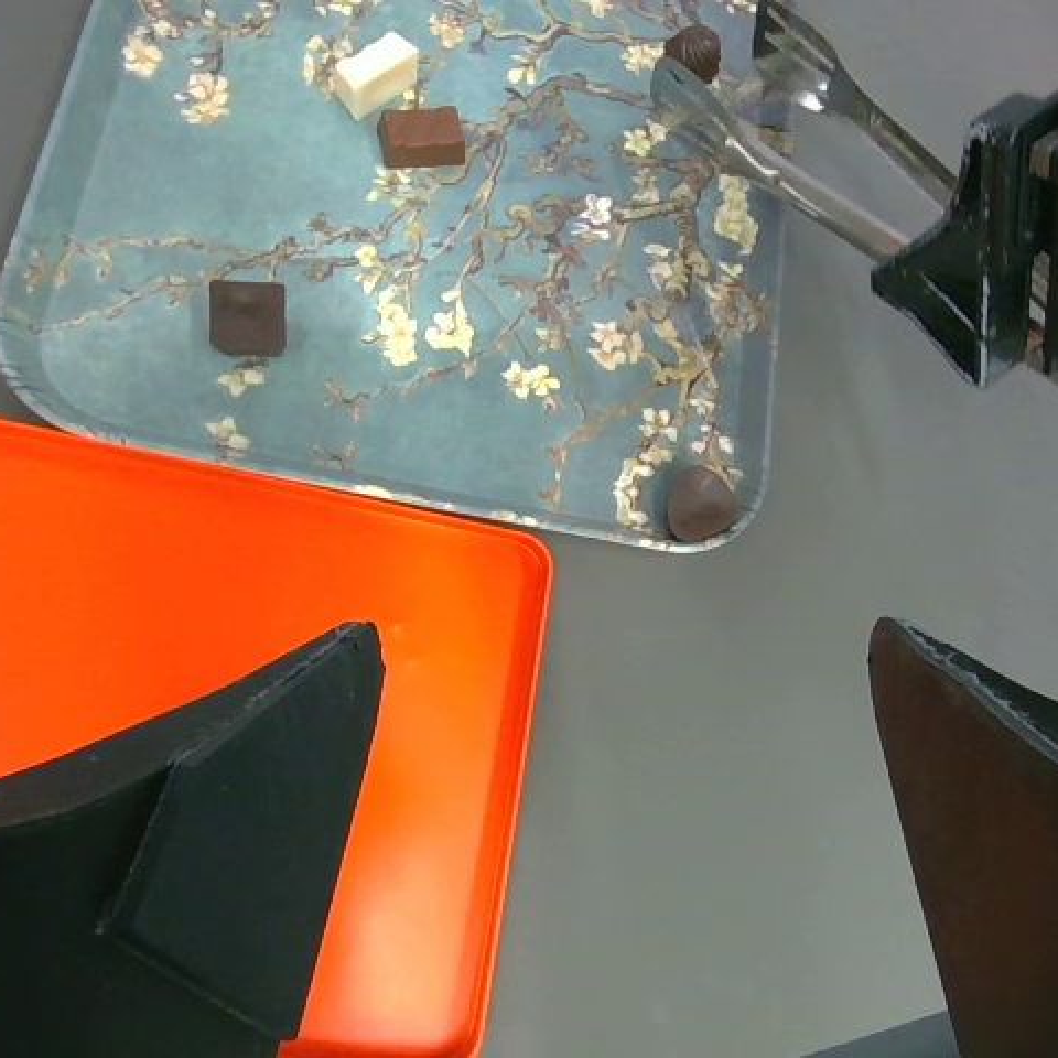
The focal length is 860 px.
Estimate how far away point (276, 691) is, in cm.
10.9
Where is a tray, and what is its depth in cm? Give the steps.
Location: (585, 281)
Endpoints: (17, 230), (778, 279)
Apparent size = sqrt((778 - 17)^2 + (279 - 230)^2) = 763 px
Physical size: about 32.1 cm
Depth = focal length * physical size / apparent size = 860 * 32.1 / 763 = 36.2 cm
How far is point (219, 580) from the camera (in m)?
0.32
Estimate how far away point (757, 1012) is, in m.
0.35
